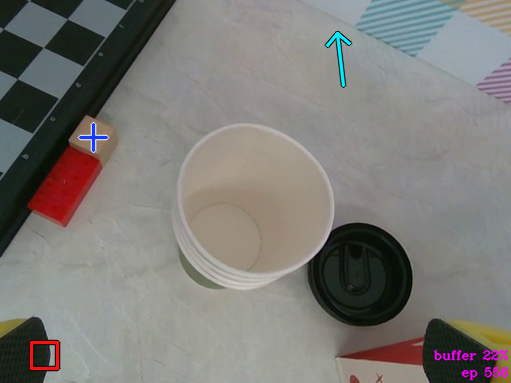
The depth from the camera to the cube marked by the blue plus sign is 32.9 cm.
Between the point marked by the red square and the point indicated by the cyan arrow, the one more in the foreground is the point marked by the red square.
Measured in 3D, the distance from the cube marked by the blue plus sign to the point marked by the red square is 27.0 cm.
